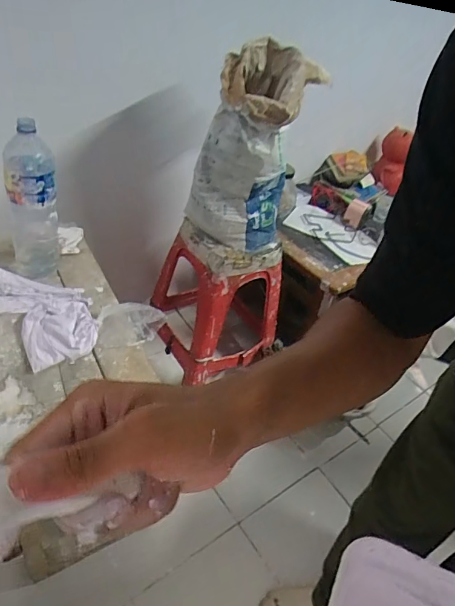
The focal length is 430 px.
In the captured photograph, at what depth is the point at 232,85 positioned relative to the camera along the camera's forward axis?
0.87 metres

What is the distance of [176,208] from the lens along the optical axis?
1485 mm

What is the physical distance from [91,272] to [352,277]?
2.426 feet

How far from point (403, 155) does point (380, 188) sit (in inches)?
7.91

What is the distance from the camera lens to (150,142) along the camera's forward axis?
1132mm

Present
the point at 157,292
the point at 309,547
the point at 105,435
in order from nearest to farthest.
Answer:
1. the point at 105,435
2. the point at 309,547
3. the point at 157,292

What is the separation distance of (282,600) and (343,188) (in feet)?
4.29

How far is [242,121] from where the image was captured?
87.1 centimetres

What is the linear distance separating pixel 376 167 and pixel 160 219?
0.87 m

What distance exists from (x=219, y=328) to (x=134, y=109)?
0.58m

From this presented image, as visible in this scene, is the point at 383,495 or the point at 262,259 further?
the point at 262,259

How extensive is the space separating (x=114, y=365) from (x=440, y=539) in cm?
67.8

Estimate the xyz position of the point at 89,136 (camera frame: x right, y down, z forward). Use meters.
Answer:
(-0.333, -0.404, 1.052)

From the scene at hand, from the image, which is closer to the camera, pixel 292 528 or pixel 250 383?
pixel 250 383

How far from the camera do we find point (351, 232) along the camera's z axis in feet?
4.83

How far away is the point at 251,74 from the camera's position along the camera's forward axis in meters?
0.95

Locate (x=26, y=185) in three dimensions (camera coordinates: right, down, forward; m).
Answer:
(-0.346, -0.203, 0.750)

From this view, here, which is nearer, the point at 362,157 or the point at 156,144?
the point at 156,144

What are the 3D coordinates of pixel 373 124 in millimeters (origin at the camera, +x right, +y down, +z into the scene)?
(562, -690, 1677)

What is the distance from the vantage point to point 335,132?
1568 mm

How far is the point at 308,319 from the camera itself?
51.79 inches

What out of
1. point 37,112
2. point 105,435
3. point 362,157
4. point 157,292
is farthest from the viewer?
point 362,157

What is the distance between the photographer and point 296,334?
1315 mm
